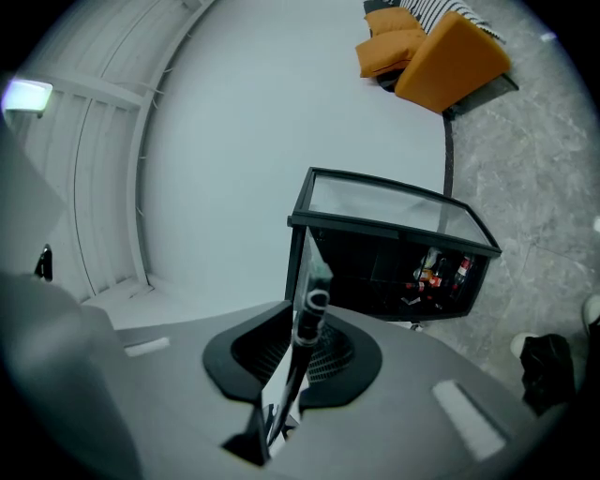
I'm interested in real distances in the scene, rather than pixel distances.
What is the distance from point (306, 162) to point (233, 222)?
0.588m

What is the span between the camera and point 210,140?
2.533 ft

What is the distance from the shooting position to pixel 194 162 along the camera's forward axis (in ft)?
2.692

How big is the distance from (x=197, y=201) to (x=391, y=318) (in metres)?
1.348

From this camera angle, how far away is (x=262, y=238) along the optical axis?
878 mm

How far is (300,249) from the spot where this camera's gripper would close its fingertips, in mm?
380

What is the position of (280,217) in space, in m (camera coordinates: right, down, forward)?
(-0.113, -0.117, 0.835)

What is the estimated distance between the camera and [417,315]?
47.9cm

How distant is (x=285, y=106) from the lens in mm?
675

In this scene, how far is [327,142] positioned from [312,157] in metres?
0.124

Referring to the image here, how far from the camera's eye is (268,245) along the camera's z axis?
882 mm

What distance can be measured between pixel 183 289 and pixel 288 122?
1633 millimetres

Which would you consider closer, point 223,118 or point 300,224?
point 300,224

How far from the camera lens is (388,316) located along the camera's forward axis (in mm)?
498

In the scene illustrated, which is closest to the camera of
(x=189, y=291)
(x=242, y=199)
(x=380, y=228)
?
(x=380, y=228)

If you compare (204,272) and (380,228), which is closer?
(380,228)

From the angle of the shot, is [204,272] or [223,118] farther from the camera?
[204,272]

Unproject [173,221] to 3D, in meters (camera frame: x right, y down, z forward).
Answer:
(-1.052, -0.124, 0.949)

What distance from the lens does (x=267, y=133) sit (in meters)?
0.728

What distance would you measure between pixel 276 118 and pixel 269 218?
62.3cm

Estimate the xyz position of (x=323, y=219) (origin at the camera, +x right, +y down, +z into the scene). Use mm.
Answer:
(70, -48, 403)

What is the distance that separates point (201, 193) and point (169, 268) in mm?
867

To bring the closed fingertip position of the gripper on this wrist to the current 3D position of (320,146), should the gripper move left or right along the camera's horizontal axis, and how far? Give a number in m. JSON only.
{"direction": "right", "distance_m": 0.123}

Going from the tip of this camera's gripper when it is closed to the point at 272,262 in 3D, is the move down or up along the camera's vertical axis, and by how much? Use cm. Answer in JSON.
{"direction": "down", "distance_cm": 12.1}

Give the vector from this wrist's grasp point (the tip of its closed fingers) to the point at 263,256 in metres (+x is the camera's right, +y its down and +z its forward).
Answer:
(-0.227, 0.077, 0.796)

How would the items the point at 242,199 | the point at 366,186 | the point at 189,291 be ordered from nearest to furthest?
the point at 366,186 → the point at 242,199 → the point at 189,291

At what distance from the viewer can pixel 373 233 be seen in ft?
1.272
